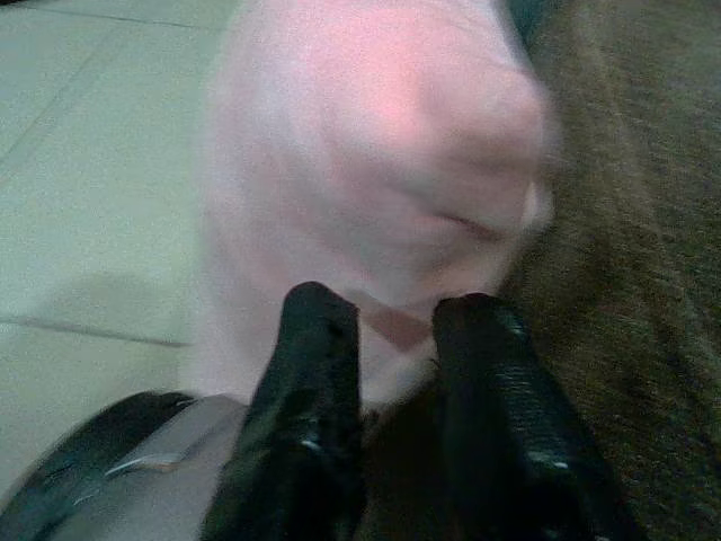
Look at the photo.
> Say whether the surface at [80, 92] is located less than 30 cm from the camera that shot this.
No.
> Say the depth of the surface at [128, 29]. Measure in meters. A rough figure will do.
It's about 0.79 m away.
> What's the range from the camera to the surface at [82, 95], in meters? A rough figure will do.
0.70 m.
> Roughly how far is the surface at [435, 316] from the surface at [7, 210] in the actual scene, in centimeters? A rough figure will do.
Around 66 cm.
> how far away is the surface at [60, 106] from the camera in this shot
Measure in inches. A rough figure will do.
Estimated at 27 in.
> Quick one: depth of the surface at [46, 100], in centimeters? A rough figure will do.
The depth is 69 cm.
